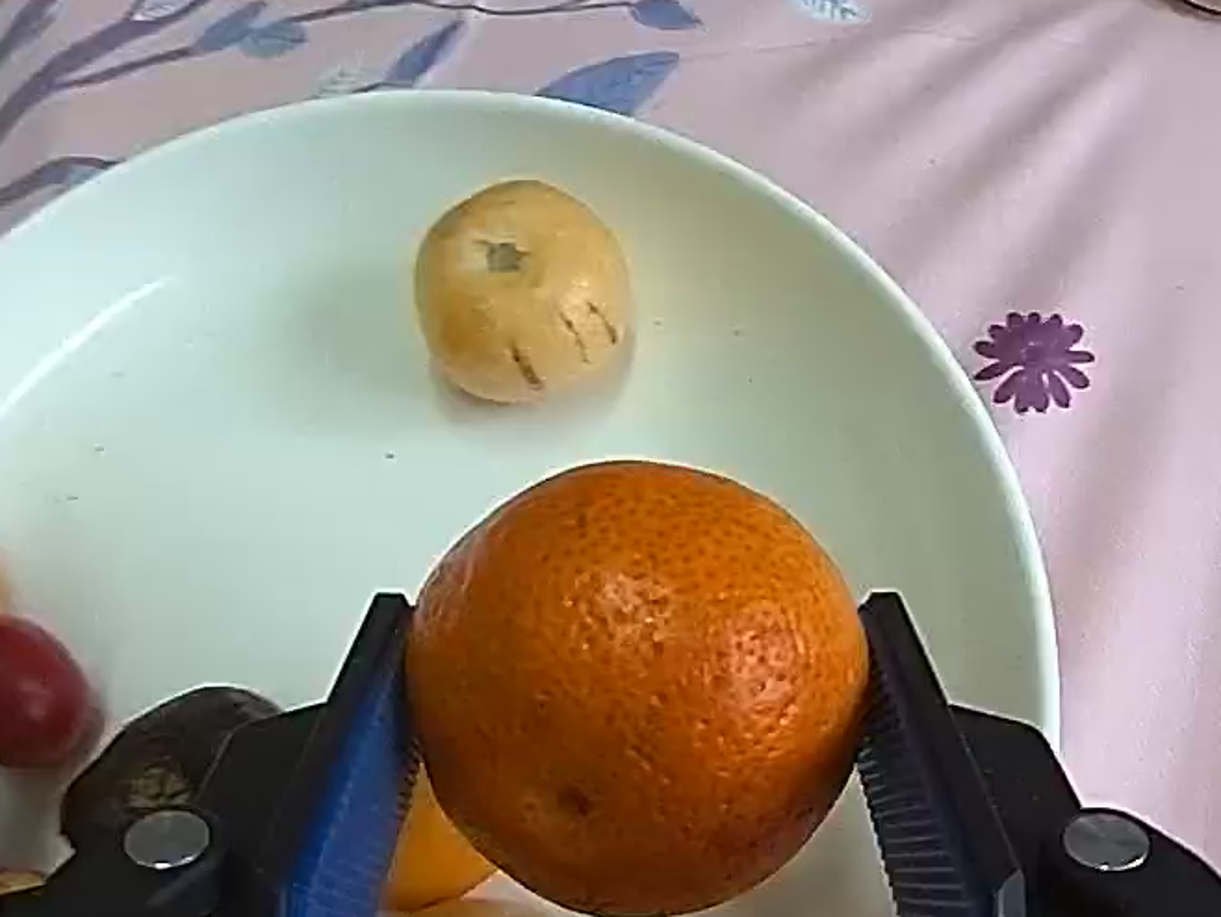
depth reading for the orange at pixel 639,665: 9.6 centimeters
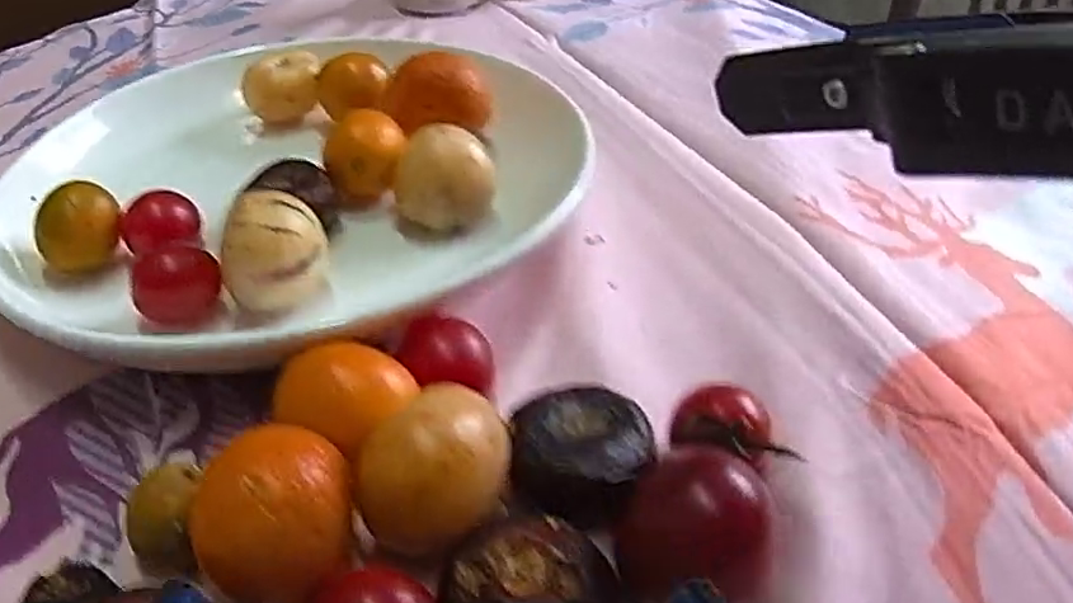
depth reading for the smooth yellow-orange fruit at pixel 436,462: 17.8 centimeters
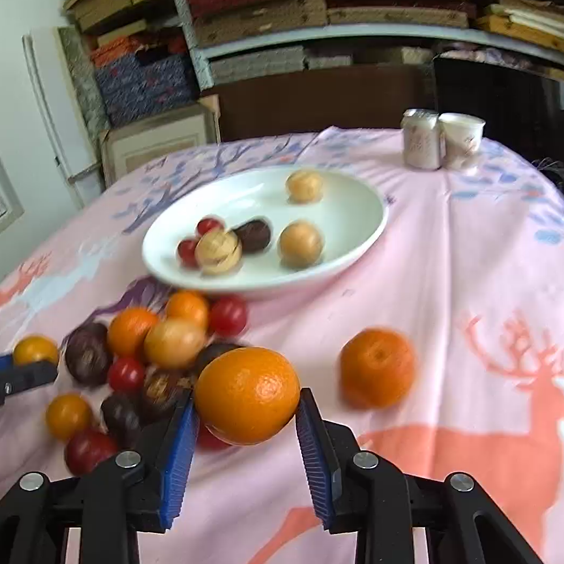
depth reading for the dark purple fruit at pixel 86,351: 23.9 centimeters
